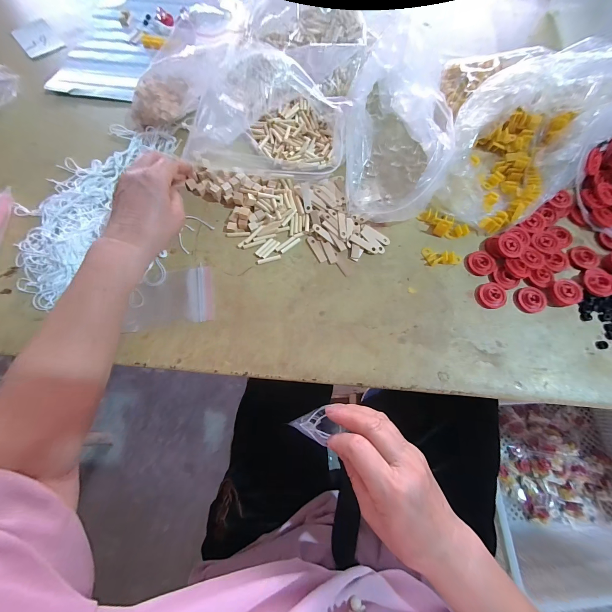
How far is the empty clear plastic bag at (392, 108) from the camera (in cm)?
36.5
